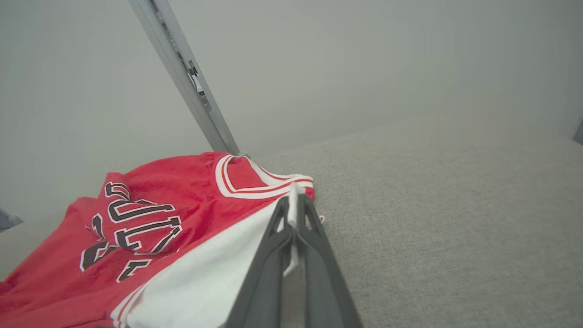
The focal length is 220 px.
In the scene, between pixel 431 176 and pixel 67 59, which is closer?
pixel 431 176

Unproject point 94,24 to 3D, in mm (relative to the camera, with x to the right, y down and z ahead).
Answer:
(-424, -301, 461)

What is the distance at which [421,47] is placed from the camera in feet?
1.609

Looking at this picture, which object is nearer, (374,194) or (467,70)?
(374,194)

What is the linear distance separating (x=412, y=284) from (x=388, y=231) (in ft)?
0.145

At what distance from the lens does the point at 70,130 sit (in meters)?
0.612

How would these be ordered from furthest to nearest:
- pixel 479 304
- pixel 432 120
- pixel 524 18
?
pixel 524 18 → pixel 432 120 → pixel 479 304

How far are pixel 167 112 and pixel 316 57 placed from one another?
1.319 feet

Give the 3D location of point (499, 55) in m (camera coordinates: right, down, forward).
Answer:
(0.476, -0.247, 0.490)

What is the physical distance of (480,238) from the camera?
157 mm

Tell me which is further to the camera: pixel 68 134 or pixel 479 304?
pixel 68 134

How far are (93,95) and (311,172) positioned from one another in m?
0.621

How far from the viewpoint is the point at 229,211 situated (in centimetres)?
23.2

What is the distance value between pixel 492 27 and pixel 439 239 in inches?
22.01

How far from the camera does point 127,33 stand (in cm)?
47.5

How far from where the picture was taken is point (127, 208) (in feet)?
0.709

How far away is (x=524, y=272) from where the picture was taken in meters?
0.132

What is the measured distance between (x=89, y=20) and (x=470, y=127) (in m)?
0.729

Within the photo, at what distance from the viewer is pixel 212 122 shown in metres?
0.609

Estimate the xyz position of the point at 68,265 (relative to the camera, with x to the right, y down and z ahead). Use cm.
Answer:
(-22.2, 10.1, 21.4)

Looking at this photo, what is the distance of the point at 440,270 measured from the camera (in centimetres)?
14.7

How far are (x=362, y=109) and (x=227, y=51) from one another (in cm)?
35.6

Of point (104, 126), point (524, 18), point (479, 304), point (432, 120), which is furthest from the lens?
point (104, 126)
